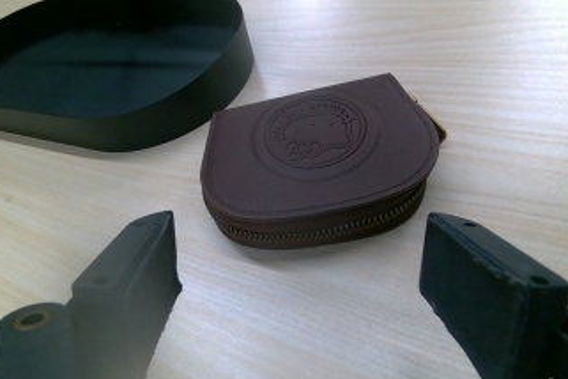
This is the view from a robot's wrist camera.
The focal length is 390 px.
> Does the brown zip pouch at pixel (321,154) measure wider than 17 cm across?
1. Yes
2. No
2
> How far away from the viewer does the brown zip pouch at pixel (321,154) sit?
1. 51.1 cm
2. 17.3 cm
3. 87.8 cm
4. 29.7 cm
2
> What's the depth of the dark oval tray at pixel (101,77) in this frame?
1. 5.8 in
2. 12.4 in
2
